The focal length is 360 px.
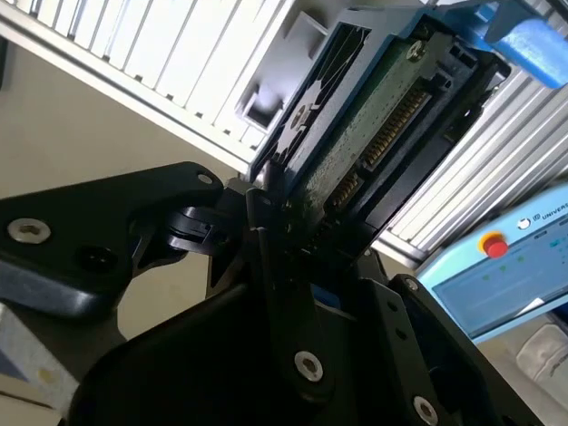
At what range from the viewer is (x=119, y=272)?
0.230 feet

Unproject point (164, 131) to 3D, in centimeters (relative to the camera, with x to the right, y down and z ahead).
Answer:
(-44.0, -29.9, 131.8)

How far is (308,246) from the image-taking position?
0.372 feet

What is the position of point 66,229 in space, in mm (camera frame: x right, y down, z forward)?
(-44, 3, 72)

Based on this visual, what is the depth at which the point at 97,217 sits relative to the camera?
78mm

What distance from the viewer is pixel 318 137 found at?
0.130 meters

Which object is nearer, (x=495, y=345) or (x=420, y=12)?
(x=420, y=12)

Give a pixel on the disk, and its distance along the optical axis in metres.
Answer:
[372,120], 0.106 metres

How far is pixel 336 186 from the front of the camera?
0.358 ft

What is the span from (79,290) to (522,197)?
0.589 m

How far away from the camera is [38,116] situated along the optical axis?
4.224 feet

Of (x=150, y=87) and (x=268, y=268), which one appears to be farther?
(x=150, y=87)

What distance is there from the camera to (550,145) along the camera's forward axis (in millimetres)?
472

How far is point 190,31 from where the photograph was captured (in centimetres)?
40.1

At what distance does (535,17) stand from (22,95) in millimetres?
1571

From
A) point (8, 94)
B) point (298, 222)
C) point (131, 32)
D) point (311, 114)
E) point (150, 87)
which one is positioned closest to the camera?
point (298, 222)

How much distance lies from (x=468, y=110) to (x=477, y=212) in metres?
0.493

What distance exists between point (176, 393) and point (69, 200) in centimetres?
4.7
